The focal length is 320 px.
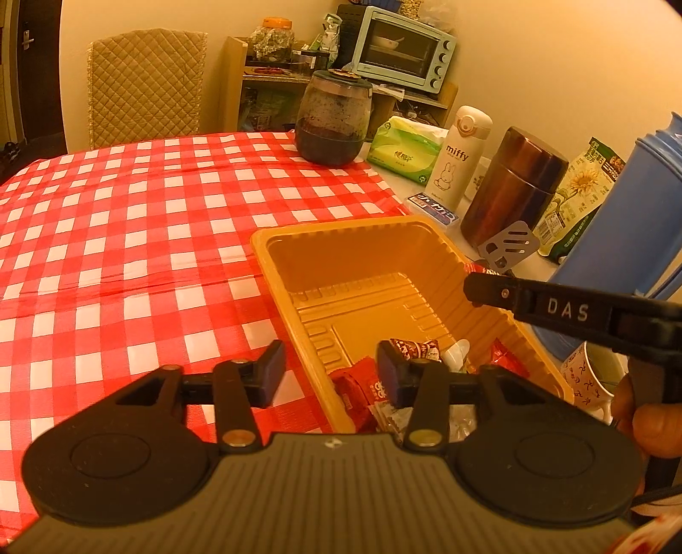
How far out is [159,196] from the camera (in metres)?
0.388

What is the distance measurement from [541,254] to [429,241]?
13.30 inches

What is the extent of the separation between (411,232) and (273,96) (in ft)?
3.895

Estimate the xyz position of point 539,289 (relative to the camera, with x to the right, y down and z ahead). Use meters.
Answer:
(0.090, 0.009, 0.117)

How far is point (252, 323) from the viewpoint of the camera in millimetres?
286

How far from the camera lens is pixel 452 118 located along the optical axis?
3.994 ft

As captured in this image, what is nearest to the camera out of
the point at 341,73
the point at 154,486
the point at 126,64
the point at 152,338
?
the point at 154,486

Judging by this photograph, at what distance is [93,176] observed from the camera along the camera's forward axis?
0.397 metres

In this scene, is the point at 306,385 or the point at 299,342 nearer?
the point at 299,342

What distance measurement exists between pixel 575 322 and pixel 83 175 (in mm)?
616

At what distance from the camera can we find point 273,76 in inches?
34.55

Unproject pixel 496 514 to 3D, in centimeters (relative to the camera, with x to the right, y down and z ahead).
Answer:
(2.7, 4.1, 3.6)

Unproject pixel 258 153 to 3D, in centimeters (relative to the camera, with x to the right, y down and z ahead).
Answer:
(-13.1, -20.5, 53.1)

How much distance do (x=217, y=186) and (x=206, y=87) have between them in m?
0.969

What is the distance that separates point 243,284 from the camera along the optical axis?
1.034 ft

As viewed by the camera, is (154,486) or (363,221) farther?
(363,221)

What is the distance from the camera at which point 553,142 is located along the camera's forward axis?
2.634ft

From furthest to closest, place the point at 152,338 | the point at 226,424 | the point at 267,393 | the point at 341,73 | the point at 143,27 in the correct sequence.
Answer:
1. the point at 143,27
2. the point at 341,73
3. the point at 152,338
4. the point at 267,393
5. the point at 226,424

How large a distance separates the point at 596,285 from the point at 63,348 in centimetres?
57.0

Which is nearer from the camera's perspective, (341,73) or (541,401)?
(541,401)

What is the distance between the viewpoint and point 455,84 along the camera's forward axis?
1.139 m

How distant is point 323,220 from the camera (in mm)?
426

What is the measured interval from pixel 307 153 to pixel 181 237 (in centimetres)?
28.6
